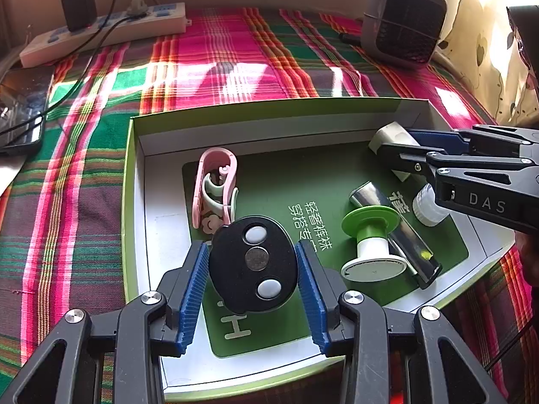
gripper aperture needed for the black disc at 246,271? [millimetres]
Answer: 39 millimetres
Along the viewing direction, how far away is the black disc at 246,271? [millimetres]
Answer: 111 millimetres
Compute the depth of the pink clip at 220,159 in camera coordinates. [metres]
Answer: 0.153 metres
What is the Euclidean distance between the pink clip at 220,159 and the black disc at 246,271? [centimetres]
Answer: 6.9 centimetres
